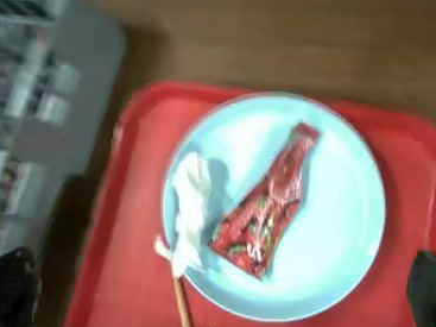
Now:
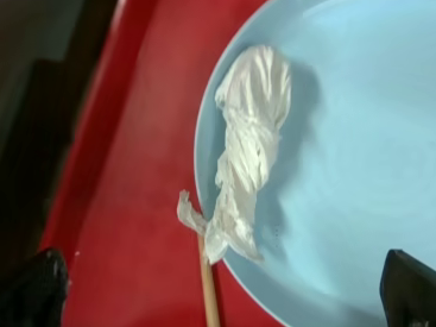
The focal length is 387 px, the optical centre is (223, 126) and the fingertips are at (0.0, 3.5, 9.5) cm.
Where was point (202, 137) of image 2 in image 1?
[166, 206]
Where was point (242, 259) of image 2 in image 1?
[195, 272]
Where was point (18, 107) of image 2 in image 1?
[58, 205]
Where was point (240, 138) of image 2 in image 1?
[186, 204]
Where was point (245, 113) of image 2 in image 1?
[187, 190]
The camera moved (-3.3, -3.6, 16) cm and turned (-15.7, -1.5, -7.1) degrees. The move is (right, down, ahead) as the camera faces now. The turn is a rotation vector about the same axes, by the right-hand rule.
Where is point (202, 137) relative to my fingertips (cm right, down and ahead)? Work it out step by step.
Same point in image 1: (166, 206)
Lens distortion: small
Without the rotation = (166, 206) rotated by (15.7, 1.5, 7.1) degrees = (174, 92)
Disparity in y = 92 - 137 = -45 px
Pixels from centre = 92 - 126 = -34 px
Depth = (focal length * move down - pixels from centre * move ahead) / disparity = (387 * (-3.6) - (-34) * 16) / (-45) = (-1393.2 - (-544)) / (-45) = -849.2 / (-45) = 18.9 cm
Right of the camera = (x - centre x) * depth / focal length = (202 - 223) * 18.9 / 387 = -1.0 cm
Down from the camera = (y - centre y) * depth / focal length = (137 - 126) * 18.9 / 387 = 0.5 cm
Offset = (right, down, depth) - fingertips = (-1.0, 0.5, 18.9) - (0.0, 3.5, 9.5) = (-1.0, -3.0, 9.4) cm
Between the fingers? no
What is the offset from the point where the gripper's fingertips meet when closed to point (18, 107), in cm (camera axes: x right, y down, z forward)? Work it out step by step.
Same point in image 1: (58, 205)
Lens distortion: small
Without the rotation = (58, 205) rotated by (15.7, 1.5, 7.1) degrees = (70, 78)
Disparity in x = 70 - 18 = 52 px
Pixels from centre = 70 - 223 = -153 px
Depth = (focal length * move right - pixels from centre * move ahead) / disparity = (387 * (-3.3) - (-153) * 16) / 52 = (-1277.1 - (-2448)) / 52 = 1170.9 / 52 = 22.5 cm
Right of the camera = (x - centre x) * depth / focal length = (18 - 223) * 22.5 / 387 = -11.9 cm
Down from the camera = (y - centre y) * depth / focal length = (107 - 126) * 22.5 / 387 = -1.1 cm
Offset = (right, down, depth) - fingertips = (-11.9, -1.1, 22.5) - (0.0, 3.5, 9.5) = (-11.9, -4.6, 13.0) cm
Between the fingers? no
